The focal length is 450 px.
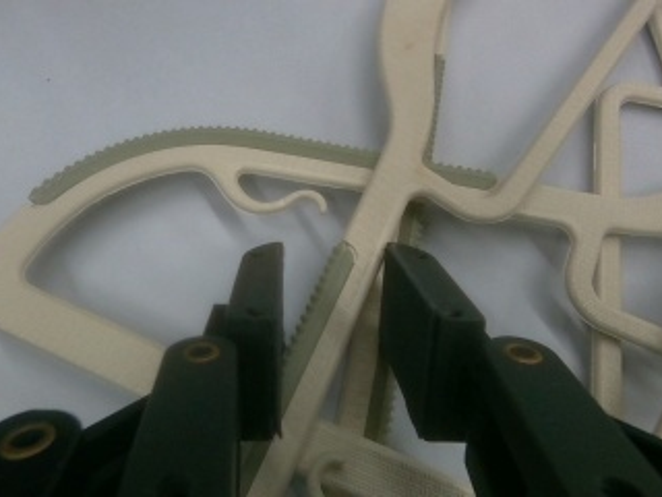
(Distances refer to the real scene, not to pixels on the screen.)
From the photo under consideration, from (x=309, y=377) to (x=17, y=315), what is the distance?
0.070 m

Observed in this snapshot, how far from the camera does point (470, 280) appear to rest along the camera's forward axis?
123 millimetres

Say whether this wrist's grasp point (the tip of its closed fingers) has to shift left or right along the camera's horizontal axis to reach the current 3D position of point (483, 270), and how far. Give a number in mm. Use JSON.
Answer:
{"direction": "right", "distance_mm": 41}

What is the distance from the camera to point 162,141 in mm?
113

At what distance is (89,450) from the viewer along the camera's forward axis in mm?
57

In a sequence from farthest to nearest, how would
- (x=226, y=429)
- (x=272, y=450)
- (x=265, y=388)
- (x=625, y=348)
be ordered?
1. (x=625, y=348)
2. (x=272, y=450)
3. (x=265, y=388)
4. (x=226, y=429)

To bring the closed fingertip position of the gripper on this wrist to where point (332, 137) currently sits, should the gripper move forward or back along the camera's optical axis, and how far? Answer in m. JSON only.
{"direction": "forward", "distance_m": 0.023}

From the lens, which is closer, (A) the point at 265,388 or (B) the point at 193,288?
(A) the point at 265,388

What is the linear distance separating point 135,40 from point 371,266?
11.3cm

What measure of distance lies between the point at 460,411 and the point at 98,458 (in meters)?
0.056

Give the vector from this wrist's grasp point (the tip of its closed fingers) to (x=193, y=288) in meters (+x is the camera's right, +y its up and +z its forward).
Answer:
(-0.036, -0.002, 0.005)

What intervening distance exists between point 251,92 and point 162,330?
7.7cm

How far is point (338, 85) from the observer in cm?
14.1

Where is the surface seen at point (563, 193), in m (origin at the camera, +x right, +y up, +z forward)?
(0.062, 0.015, 0.125)

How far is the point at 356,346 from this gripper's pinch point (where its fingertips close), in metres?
0.018

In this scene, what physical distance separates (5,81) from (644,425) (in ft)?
0.671

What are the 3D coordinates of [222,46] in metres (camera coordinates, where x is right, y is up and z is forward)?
(-0.036, 0.066, 0.144)

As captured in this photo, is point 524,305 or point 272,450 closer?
point 272,450

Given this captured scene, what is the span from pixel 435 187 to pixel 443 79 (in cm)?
4.4

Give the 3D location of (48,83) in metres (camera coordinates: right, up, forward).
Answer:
(-0.091, 0.053, 0.137)

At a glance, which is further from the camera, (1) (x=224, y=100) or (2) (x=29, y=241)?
(1) (x=224, y=100)

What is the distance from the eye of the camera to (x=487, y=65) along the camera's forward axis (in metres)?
0.146

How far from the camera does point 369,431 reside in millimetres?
109

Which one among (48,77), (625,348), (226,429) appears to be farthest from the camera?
(48,77)

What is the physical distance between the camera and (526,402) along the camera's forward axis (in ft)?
0.196

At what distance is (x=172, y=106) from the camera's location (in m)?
0.136

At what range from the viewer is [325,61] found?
0.144 meters
